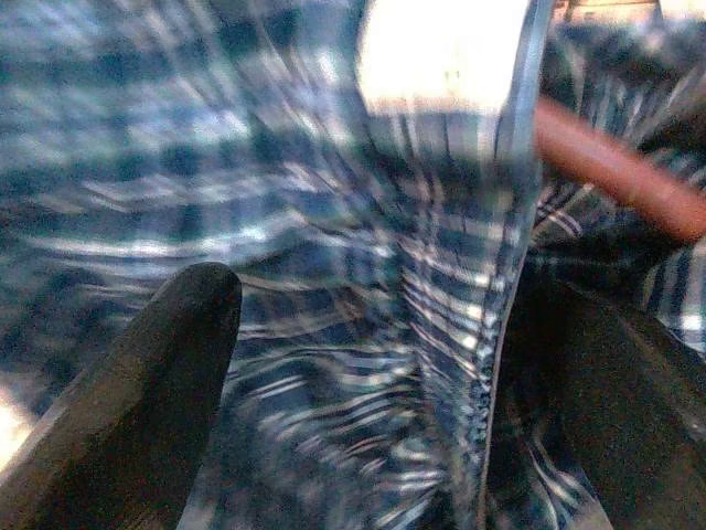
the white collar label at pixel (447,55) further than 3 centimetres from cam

Yes.

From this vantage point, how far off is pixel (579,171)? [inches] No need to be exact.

3 inches.

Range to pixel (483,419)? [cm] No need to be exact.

9 centimetres.

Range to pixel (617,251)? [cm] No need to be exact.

9 centimetres.

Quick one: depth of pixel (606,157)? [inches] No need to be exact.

3 inches.

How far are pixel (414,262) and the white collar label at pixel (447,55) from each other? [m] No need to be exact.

0.04 metres.

